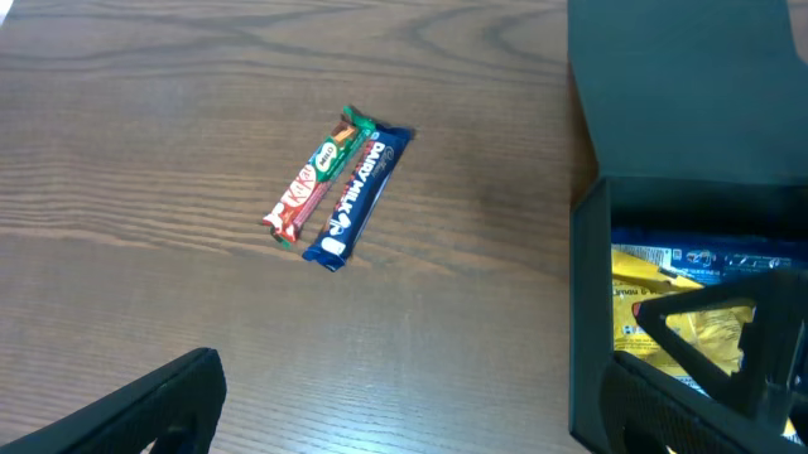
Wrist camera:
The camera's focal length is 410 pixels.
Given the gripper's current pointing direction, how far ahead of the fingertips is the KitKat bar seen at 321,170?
11.3 in
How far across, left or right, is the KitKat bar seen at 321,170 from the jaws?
3.1 in to the left
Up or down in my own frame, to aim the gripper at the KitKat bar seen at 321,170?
down
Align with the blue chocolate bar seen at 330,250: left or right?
left
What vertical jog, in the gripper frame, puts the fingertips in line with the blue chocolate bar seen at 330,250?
4.0 in down
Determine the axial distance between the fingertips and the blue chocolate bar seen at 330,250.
9.3 in
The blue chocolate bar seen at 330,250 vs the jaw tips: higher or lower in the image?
higher
